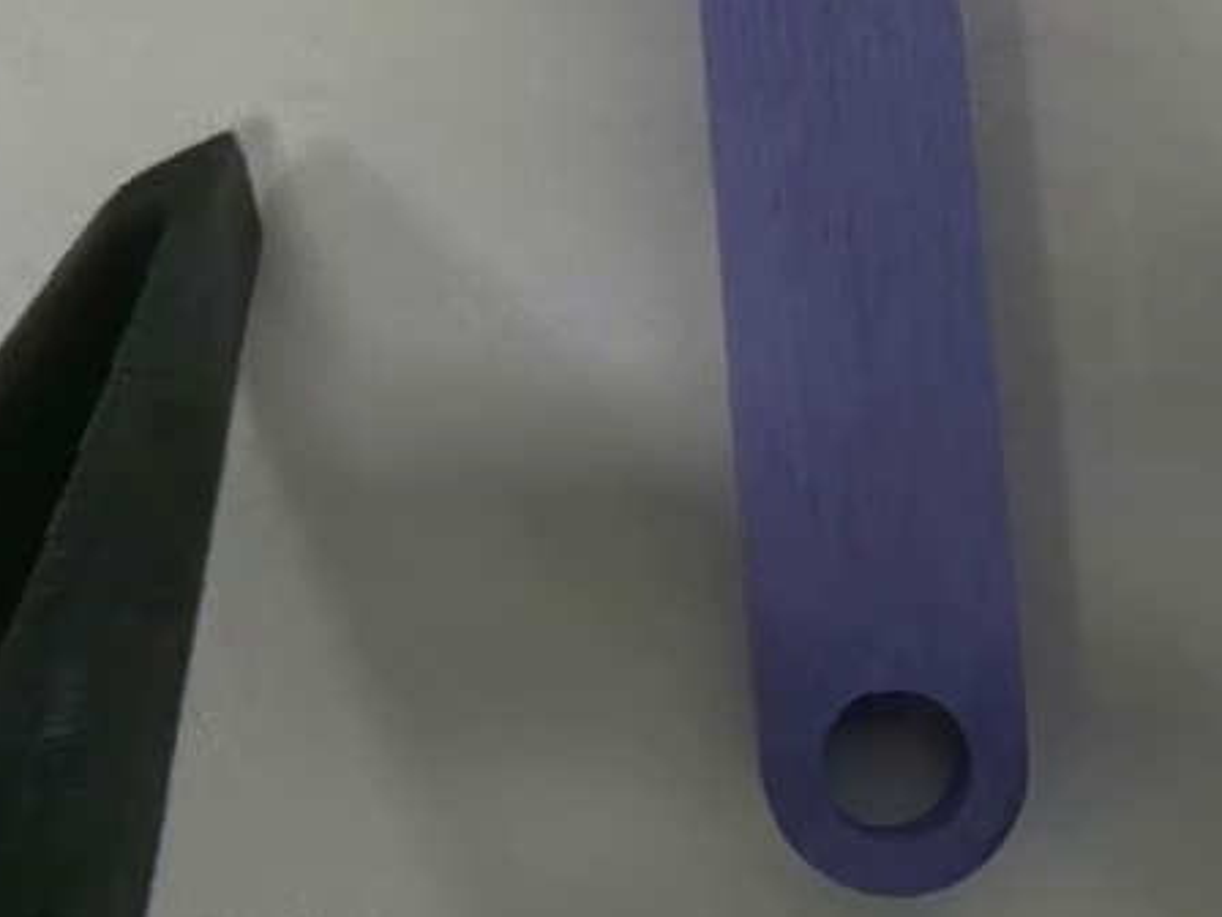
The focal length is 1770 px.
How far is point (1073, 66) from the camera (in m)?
0.13
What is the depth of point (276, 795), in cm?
12.6
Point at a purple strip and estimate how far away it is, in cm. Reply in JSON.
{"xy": [863, 383], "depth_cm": 11.9}
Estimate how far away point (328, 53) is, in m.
0.13
